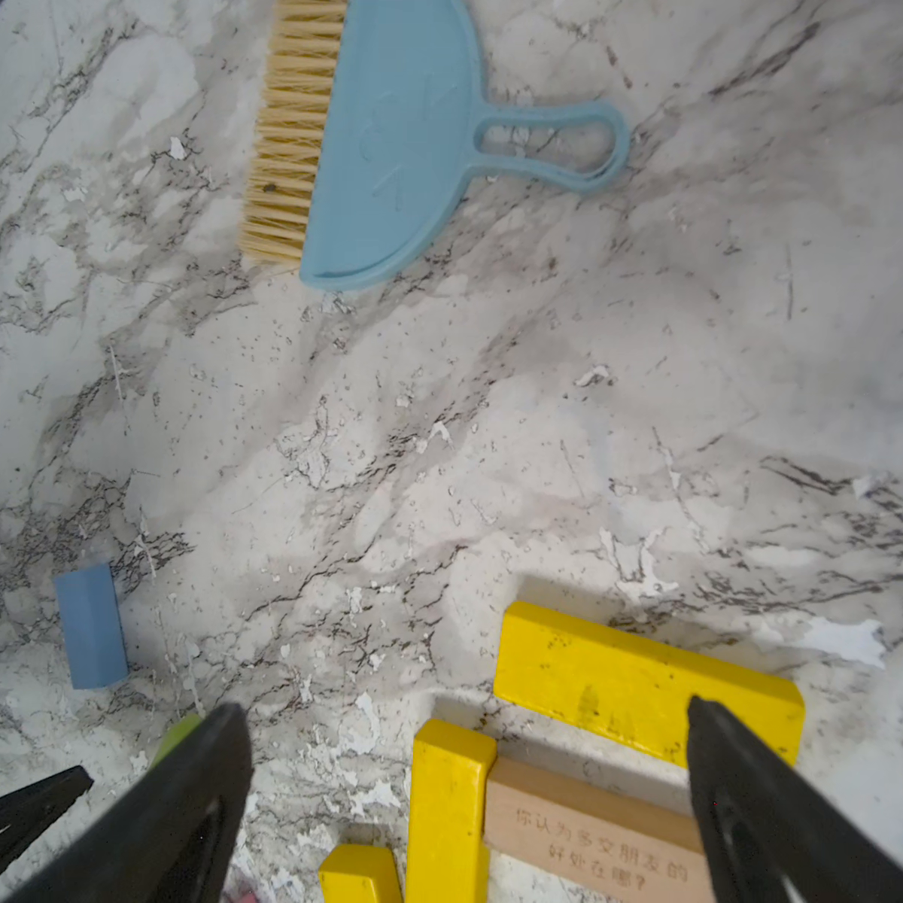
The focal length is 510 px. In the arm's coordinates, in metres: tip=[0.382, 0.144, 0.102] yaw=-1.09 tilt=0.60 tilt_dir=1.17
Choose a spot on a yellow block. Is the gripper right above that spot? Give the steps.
Yellow block: pixel (612, 679)
Spot straight below the gripper: (564, 595)
Gap right in the image ≈ 0.019 m
Gap up in the image ≈ -0.020 m
Image right, in the arm's axes = (cos(yaw), sin(yaw)) = (cos(-1.09), sin(-1.09)) = (0.462, -0.887)
Image up, in the arm's axes = (-sin(yaw), cos(yaw)) = (0.887, 0.462)
Move = gap right × image right + gap up × image up = 0.019 × (0.462, -0.887) + (-0.020) × (0.887, 0.462) = (-0.009, -0.026) m
Target = tip + move = (0.382, 0.144) + (-0.009, -0.026) = (0.373, 0.118) m
Distance to move = √((-0.009)² + (-0.026)²) = 0.028 m
Lined up (within 0.02 m)? 0.028 ≥ 0.02, so no
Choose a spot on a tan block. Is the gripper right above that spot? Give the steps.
Tan block: pixel (589, 838)
Spot straight below the gripper: (564, 595)
Gap right in the image ≈ 0.011 m
Gap up in the image ≈ -0.074 m
Image right, in the arm's axes = (cos(yaw), sin(yaw)) = (cos(-1.09), sin(-1.09)) = (0.462, -0.887)
Image up, in the arm's axes = (-sin(yaw), cos(yaw)) = (0.887, 0.462)
Move = gap right × image right + gap up × image up = 0.011 × (0.462, -0.887) + (-0.074) × (0.887, 0.462) = (-0.061, -0.044) m
Target = tip + move = (0.382, 0.144) + (-0.061, -0.044) = (0.321, 0.100) m
Distance to move = √((-0.061)² + (-0.044)²) = 0.075 m
Lined up (within 0.02 m)? 0.075 ≥ 0.02, so no
